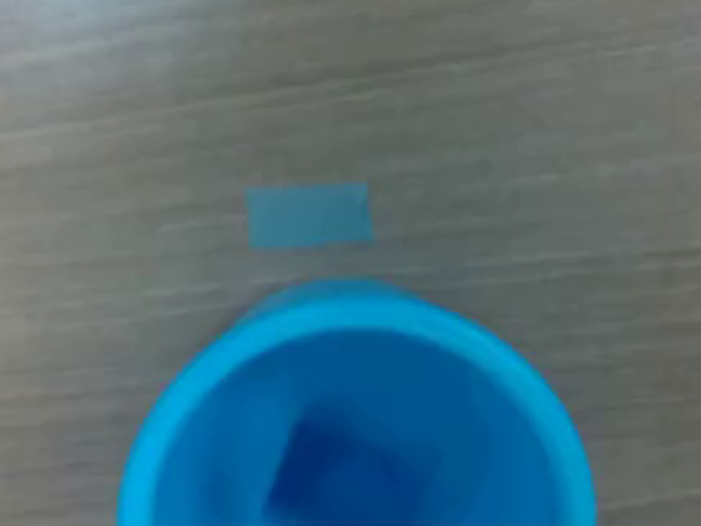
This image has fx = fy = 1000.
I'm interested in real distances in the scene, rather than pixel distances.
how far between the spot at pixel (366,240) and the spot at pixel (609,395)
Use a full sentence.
The Euclidean distance from the spot at pixel (366,240) to the spot at pixel (609,395) measures 3.2 in.
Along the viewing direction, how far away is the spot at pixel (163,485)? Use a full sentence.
Along the camera's viewing axis, the spot at pixel (163,485) is 8.6 in out.
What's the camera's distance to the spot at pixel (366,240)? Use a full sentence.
Looking through the camera, the spot at pixel (366,240) is about 10.9 in away.
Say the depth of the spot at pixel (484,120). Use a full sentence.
Measured from the camera, the spot at pixel (484,120) is 10.7 in away.
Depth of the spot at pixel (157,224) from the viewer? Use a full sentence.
Relative to the camera, the spot at pixel (157,224) sits at a depth of 10.7 in.
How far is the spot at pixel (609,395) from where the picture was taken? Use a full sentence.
From the lens, the spot at pixel (609,395) is about 11.3 in away.
